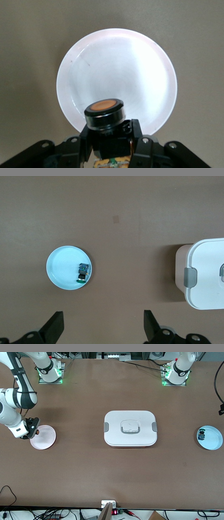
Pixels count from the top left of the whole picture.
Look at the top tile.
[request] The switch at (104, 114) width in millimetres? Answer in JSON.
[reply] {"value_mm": 34}
